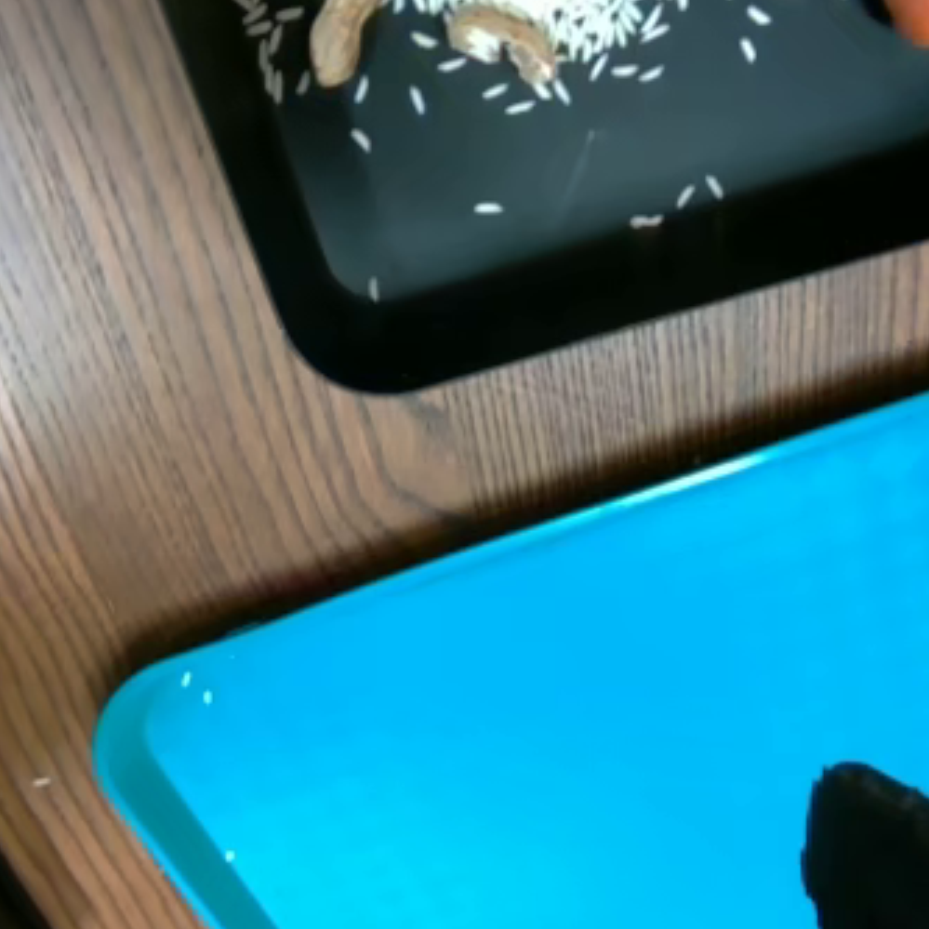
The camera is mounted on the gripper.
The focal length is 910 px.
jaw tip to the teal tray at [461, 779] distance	25 cm
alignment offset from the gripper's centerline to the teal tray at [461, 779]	3 cm to the right and 17 cm down
